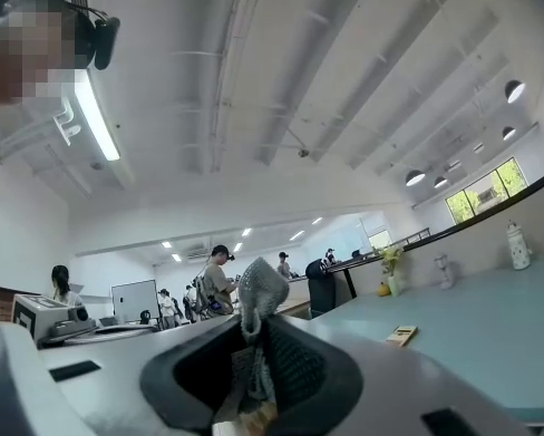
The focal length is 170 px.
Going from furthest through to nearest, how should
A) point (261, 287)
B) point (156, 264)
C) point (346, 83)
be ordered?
point (156, 264) → point (346, 83) → point (261, 287)

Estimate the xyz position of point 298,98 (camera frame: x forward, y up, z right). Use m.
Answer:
(2.464, 1.963, 0.451)

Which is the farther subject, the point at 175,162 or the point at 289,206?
the point at 289,206

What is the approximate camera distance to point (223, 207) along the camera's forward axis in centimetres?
300.6

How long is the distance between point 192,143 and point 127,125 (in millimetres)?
1073

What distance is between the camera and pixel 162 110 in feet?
6.217

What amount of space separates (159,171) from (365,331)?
361.7cm

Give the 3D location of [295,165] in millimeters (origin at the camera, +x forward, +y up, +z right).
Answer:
(4157, 1324, 610)

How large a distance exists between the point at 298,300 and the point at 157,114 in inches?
126.04

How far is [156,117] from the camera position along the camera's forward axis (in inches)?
76.23

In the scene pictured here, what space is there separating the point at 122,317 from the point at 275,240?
4493 millimetres

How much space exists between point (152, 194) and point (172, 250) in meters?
2.943

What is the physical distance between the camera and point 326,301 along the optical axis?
1312 millimetres

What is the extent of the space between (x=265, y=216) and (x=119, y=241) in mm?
2647

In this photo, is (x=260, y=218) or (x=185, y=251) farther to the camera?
(x=185, y=251)

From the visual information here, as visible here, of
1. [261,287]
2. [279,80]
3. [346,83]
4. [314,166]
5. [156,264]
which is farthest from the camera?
[156,264]

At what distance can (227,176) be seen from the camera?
3.324 meters

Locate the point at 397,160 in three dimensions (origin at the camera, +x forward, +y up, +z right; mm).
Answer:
(4793, 1952, 4147)

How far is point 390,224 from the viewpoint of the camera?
181.44 inches

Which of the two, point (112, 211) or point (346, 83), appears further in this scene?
point (346, 83)

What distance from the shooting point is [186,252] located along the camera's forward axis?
17.110ft

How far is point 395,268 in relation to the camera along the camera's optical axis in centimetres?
96.1

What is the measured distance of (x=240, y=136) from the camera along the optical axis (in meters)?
2.899
